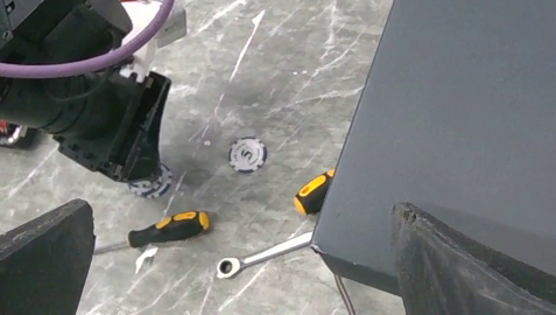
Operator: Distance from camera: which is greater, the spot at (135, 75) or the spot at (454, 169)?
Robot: Of the spot at (135, 75) and the spot at (454, 169), the camera is farther from the spot at (135, 75).
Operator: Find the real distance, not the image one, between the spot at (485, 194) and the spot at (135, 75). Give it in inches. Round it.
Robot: A string stretched from the spot at (485, 194) to the spot at (135, 75) would measure 13 in.
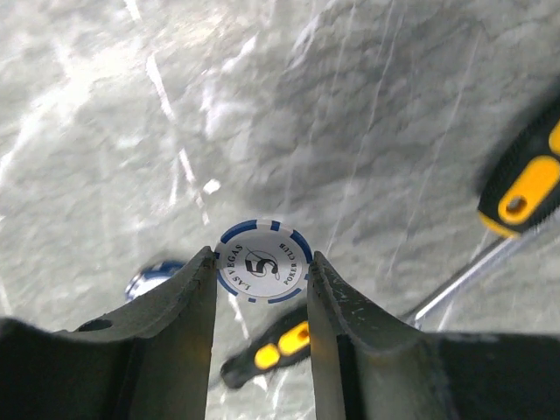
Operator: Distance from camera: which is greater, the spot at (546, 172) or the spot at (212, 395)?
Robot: Of the spot at (546, 172) and the spot at (212, 395), the camera is farther from the spot at (212, 395).
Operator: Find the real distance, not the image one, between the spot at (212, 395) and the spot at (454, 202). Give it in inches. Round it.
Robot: A string stretched from the spot at (212, 395) to the spot at (454, 202) would measure 8 in.
